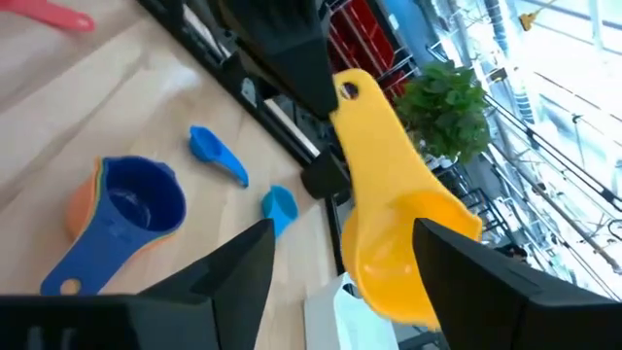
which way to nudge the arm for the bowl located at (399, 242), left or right That's right.
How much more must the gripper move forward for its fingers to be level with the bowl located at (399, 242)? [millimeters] 45 mm forward.
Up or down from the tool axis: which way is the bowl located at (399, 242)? Shift down.
